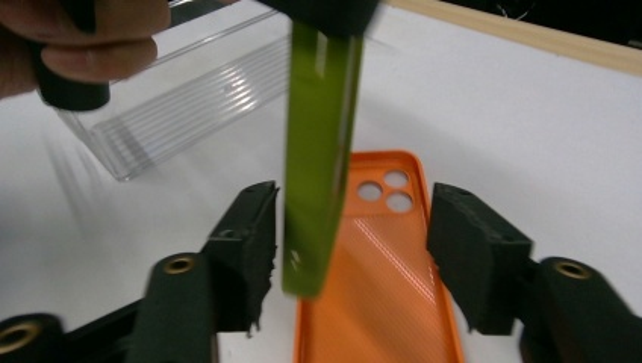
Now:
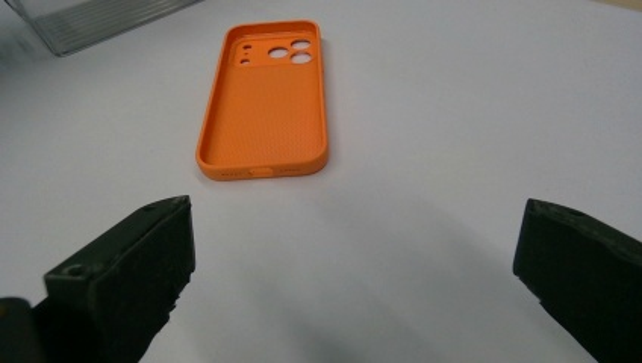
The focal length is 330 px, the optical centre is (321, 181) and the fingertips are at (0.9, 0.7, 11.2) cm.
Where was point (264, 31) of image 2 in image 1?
[351, 160]
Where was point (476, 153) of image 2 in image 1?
out of view
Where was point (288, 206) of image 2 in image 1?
out of view
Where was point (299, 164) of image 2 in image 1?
out of view
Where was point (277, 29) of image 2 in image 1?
[367, 158]
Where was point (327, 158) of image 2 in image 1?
out of view
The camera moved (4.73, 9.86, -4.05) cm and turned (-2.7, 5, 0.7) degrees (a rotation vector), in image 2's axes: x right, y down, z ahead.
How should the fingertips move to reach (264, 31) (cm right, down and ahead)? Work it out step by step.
In image 1: (351, 160)
Lens distortion: small
Without the rotation = (351, 160) rotated by (2.7, -5, -0.7) degrees = (322, 144)
Disparity in y = 144 - 31 = 113 px
Pixels from centre = 144 - 181 = -37 px
Depth = (focal length * move down - pixels from centre * move ahead) / disparity = (330 * 9.86 - (-37) * (-4.05)) / 113 = (3253.8 - 149.85) / 113 = 3103.95 / 113 = 27.5 cm
Right of the camera = (x - centre x) * depth / focal length = (264 - 321) * 27.5 / 330 = -4.8 cm
Down from the camera = (y - centre y) * depth / focal length = (31 - 181) * 27.5 / 330 = -12.5 cm
Offset = (right, down, depth) - fingertips = (-4.8, -12.5, 27.5) - (0.9, 0.7, 11.2) = (-5.7, -13.2, 16.3) cm
Between the fingers? no
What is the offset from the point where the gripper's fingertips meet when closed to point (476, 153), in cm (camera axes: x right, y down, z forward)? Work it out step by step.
In image 1: out of view, so can't triangulate
Depth by eye ≈ 18.6 cm
Right of the camera = (x - centre x) * depth / focal length = (476 - 321) * 18.6 / 330 = 8.7 cm
Down from the camera = (y - centre y) * depth / focal length = (153 - 181) * 18.6 / 330 = -1.6 cm
Offset = (right, down, depth) - fingertips = (8.7, -1.6, 18.6) - (0.9, 0.7, 11.2) = (7.8, -2.3, 7.4) cm
Between the fingers? no
